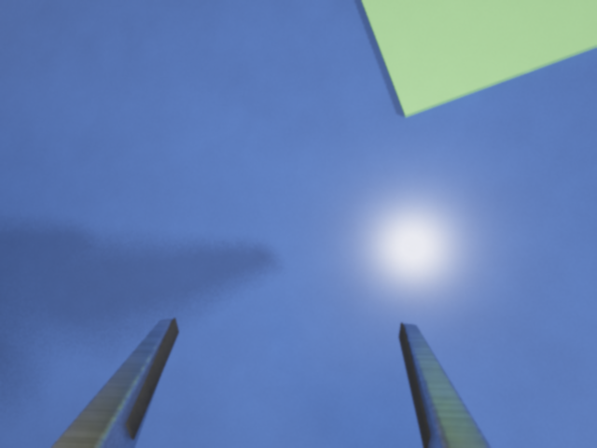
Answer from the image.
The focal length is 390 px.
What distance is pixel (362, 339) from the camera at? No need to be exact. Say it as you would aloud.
sixteen centimetres
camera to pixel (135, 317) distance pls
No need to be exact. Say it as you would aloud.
nineteen centimetres
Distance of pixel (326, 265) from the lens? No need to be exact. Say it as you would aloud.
seventeen centimetres
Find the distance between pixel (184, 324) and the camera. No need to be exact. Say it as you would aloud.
eighteen centimetres
